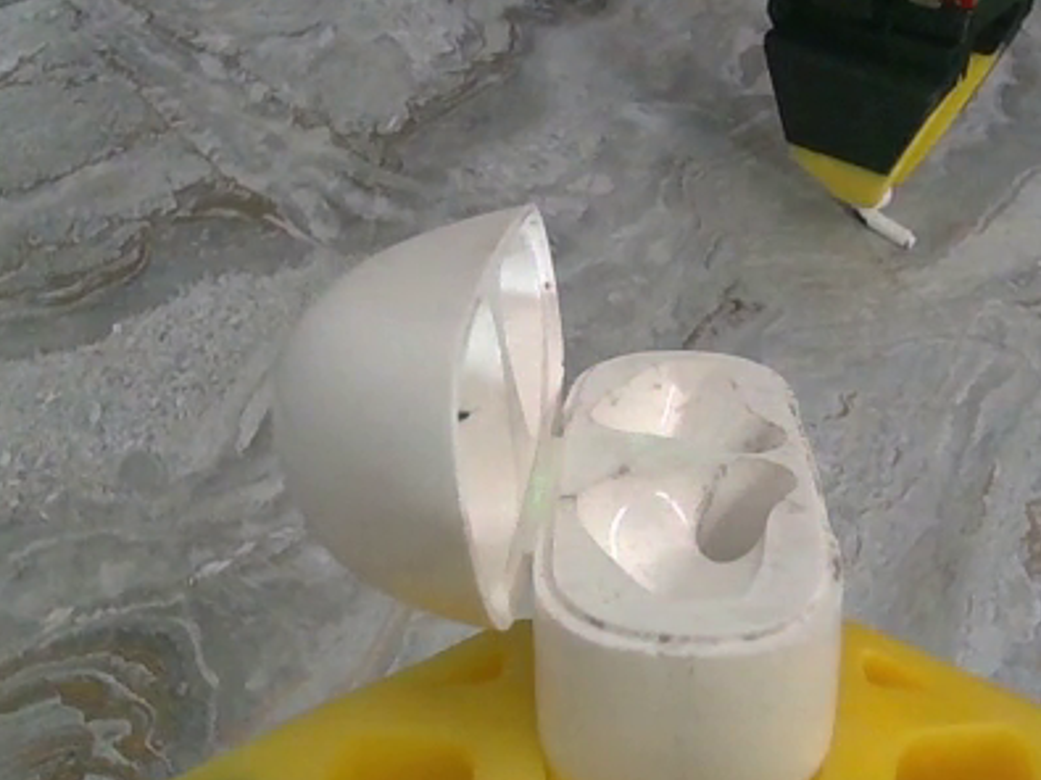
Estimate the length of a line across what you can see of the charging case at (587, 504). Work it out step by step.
Actual span: about 4.6 cm
Endpoints: (381, 255), (813, 776)
Apparent span = sqrt((813 - 381)^2 + (776 - 255)^2) = 677 px
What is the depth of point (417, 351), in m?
0.062
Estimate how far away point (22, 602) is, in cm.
23.4
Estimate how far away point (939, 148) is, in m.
0.417
